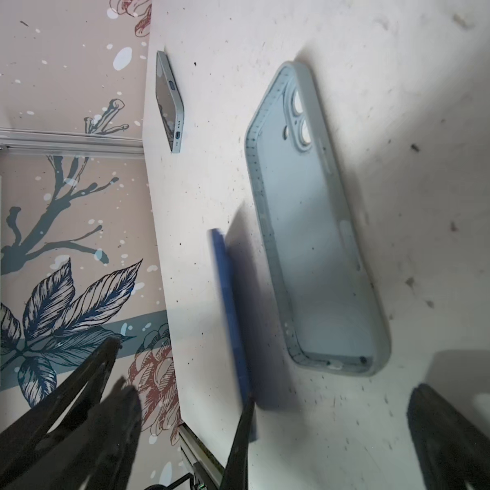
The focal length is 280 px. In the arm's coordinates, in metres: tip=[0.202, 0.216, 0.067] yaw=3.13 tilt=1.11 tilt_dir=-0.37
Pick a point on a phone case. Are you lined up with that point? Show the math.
Phone case: at (336, 337)
Spot straight below the gripper: (381, 356)
Error right in the image ~ -0.029 m
Error up in the image ~ -0.005 m (as if seen from straight overhead; perspective puts the point's pixel above the landing spot)
Image right, in the arm's axes = (cos(yaw), sin(yaw)) = (cos(3.13), sin(3.13)) = (-1.000, 0.012)
Image up, in the arm's axes = (-sin(yaw), cos(yaw)) = (-0.012, -1.000)
Move = error right * image right + error up * image up = -0.029 * (-1.000, 0.012) + (-0.005) * (-0.012, -1.000) = (0.029, 0.005) m
New position = tip + move = (0.202, 0.216) + (0.029, 0.005) = (0.231, 0.221) m
Distance to move = sqrt(0.029**2 + 0.005**2) = 0.029 m
Lined up (within 0.02 m)? 0.029 >= 0.02, so no
